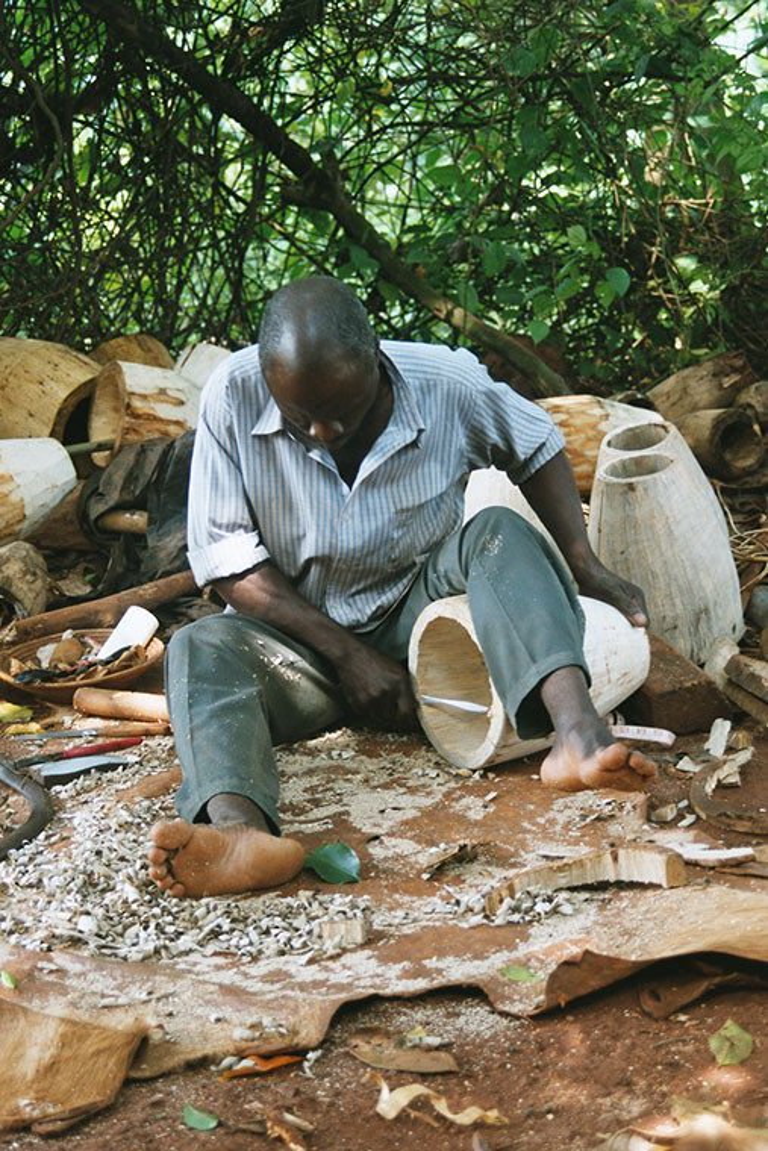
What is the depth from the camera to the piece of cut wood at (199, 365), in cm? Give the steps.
Edges: (216, 344), (187, 381)
Real span across the view ≈ 19.0 cm
Span in the image = √((216 − 187)² + (381 − 344)²) = 47 px
Focal length ≈ 1260 px
Depth = focal length × real span ÷ span in the image = 1260 × 19.0 ÷ 47 = 509.4 cm
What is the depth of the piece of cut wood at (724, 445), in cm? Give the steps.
Edges: (699, 410), (742, 479)
Real span across the view ≈ 28.5 cm
Span in the image = √((742 − 699)² + (479 − 410)²) = 81 px
Depth = focal length × real span ÷ span in the image = 1260 × 28.5 ÷ 81 = 443.3 cm
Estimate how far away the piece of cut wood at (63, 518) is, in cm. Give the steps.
Edges: (84, 482), (30, 541)
Real span across the view ≈ 29.5 cm
Span in the image = √((84 − 30)² + (541 − 482)²) = 80 px
Depth = focal length × real span ÷ span in the image = 1260 × 29.5 ÷ 80 = 464.6 cm
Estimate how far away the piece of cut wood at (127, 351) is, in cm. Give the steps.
Edges: (90, 353), (173, 358)
Real span across the view ≈ 35.4 cm
Span in the image = √((173 − 90)² + (358 − 353)²) = 83 px
Depth = focal length × real span ÷ span in the image = 1260 × 35.4 ÷ 83 = 537.4 cm
